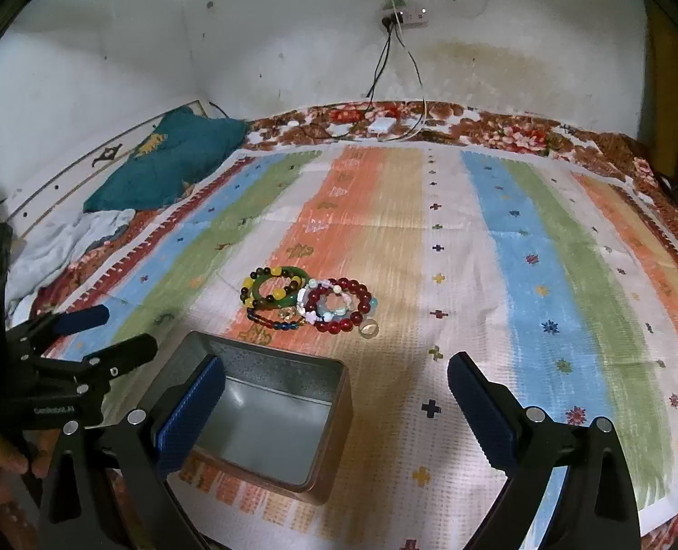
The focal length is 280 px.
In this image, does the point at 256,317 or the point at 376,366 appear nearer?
the point at 376,366

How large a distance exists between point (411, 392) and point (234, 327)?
0.205 metres

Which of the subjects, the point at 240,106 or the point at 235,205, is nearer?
the point at 235,205

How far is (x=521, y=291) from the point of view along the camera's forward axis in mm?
288

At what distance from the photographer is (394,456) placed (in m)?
0.176

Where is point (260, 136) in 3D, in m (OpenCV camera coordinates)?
(-0.300, -0.531, 0.944)

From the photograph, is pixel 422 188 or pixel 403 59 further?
pixel 403 59

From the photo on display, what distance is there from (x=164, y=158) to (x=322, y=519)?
3.079 feet

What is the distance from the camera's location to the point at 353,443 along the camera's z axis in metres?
0.193

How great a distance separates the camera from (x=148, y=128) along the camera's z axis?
2.684 feet

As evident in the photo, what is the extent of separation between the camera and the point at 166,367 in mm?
187

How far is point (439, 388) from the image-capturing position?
8.40 inches

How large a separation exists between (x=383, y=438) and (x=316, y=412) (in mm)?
61

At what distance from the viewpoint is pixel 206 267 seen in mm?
398

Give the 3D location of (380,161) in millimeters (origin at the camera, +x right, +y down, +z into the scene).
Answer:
(101, -276, 637)

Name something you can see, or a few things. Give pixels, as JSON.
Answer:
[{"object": "dark red bead bracelet", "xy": [344, 305]}]

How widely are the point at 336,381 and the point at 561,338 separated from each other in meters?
0.249

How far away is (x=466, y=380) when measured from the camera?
9.2 cm
